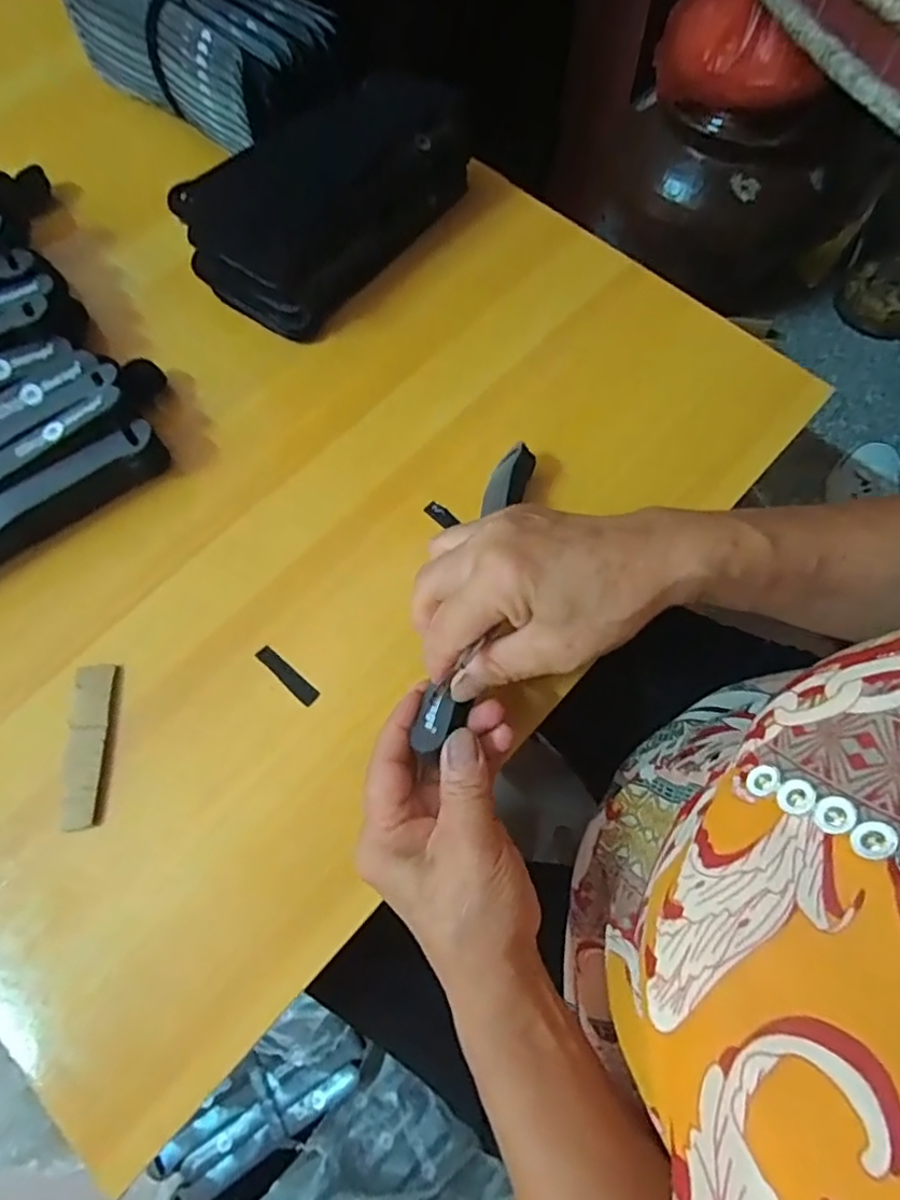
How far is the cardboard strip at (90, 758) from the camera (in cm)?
34.7
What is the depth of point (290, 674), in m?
0.361
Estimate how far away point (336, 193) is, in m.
0.403
